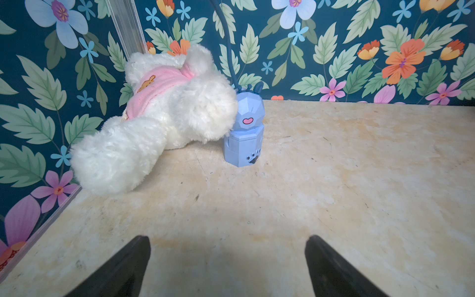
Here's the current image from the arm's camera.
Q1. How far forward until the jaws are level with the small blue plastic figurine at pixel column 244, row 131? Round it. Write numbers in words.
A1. fourteen centimetres

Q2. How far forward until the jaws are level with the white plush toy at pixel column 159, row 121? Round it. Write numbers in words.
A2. fifteen centimetres

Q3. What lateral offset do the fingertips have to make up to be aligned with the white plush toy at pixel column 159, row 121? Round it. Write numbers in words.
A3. left ten centimetres

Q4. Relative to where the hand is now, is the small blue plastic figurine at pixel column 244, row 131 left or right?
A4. right

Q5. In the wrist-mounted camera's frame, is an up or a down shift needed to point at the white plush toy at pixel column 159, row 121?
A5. up

